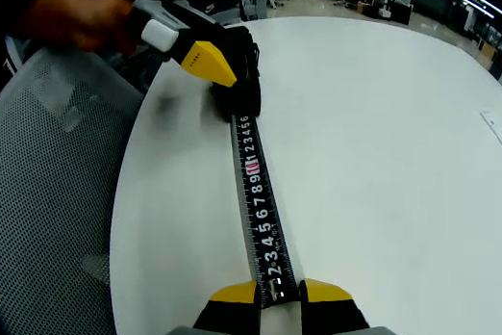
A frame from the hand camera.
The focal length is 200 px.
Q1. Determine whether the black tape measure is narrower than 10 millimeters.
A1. nope

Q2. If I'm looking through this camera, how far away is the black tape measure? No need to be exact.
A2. Its depth is about 122 millimeters.

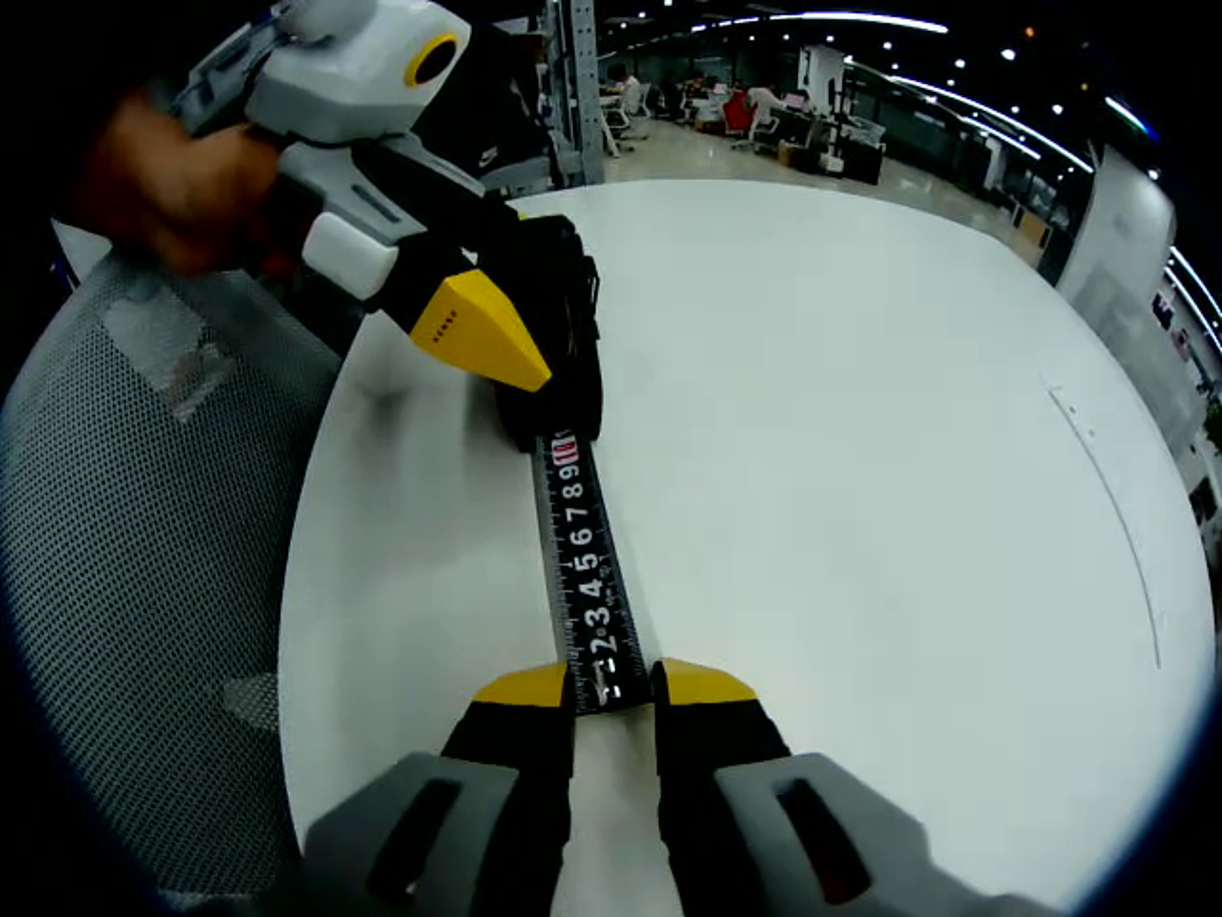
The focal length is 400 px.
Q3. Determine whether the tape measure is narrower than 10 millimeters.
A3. nope

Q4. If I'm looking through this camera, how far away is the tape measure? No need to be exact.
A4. Its depth is about 124 millimeters.

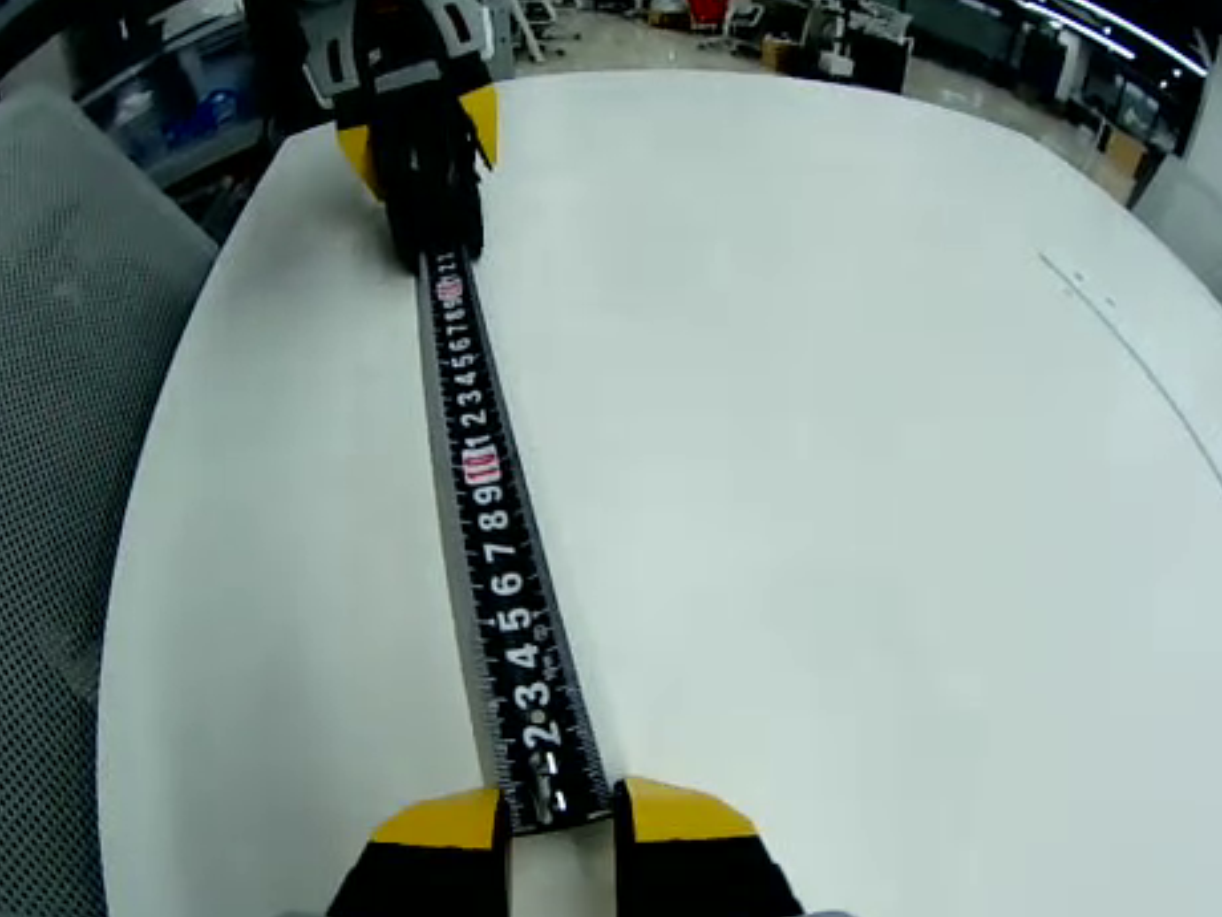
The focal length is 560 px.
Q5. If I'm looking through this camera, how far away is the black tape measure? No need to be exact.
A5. Its depth is about 113 millimeters.

